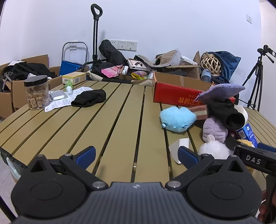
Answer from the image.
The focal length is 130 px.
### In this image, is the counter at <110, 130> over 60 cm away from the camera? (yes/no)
No.

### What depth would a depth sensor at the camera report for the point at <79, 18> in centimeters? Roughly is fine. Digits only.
89

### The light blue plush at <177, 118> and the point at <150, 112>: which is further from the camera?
point at <150, 112>

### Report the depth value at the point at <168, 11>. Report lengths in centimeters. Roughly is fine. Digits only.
83

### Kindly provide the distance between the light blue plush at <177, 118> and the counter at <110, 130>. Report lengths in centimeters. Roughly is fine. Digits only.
15

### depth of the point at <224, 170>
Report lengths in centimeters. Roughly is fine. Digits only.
6

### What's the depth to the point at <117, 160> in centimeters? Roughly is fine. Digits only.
20

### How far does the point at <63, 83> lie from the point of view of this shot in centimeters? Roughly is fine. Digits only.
53

